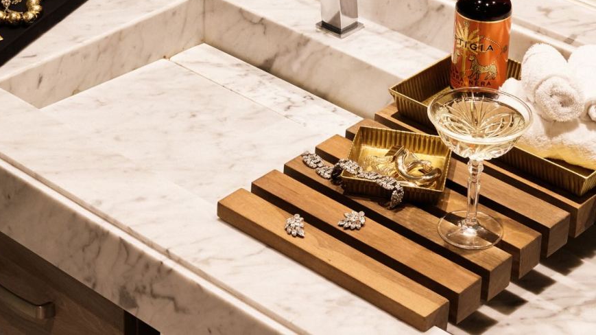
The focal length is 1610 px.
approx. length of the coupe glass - 0.5 feet
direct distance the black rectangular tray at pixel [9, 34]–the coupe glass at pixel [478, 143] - 2.1 feet
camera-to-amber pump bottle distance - 5.5 feet
